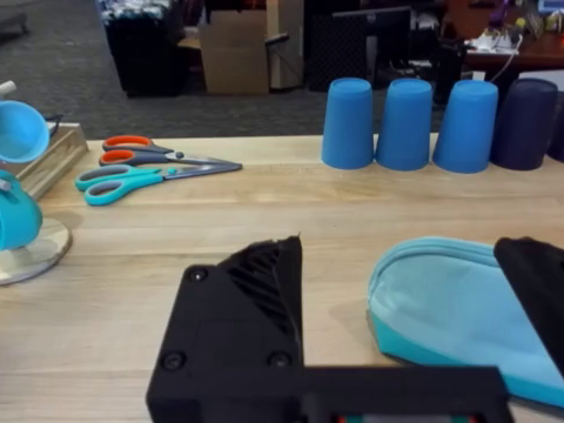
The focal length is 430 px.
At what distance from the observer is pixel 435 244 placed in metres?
0.297

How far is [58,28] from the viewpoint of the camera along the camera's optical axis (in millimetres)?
5133

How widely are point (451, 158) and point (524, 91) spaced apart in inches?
4.56

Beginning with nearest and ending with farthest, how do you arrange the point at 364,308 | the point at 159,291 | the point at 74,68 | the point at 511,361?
the point at 511,361 < the point at 364,308 < the point at 159,291 < the point at 74,68

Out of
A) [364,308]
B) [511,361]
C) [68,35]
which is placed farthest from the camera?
[68,35]

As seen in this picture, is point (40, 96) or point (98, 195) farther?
point (40, 96)

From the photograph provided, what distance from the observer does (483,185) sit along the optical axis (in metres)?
0.529

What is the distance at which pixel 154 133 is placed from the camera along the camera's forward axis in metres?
2.816

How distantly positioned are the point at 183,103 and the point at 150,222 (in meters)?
2.882

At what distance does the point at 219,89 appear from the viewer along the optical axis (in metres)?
3.293

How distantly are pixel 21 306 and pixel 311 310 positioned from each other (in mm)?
266

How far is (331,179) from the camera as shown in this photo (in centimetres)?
55.9

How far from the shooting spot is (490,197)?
507mm

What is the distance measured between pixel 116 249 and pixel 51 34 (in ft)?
17.781

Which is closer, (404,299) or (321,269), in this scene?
(404,299)

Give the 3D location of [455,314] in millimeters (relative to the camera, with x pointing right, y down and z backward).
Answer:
(123, 73, -298)

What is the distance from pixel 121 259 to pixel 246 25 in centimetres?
286.9

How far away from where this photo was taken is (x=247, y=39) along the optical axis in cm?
303.8

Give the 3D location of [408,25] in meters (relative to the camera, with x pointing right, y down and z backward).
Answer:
(0.837, -1.230, -2.800)

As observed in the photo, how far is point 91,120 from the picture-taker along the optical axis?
119.27 inches

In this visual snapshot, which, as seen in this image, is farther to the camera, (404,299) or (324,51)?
(324,51)

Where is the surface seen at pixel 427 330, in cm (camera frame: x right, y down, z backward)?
(10.6, 8.7, -30.7)

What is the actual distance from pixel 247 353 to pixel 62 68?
4.510 meters
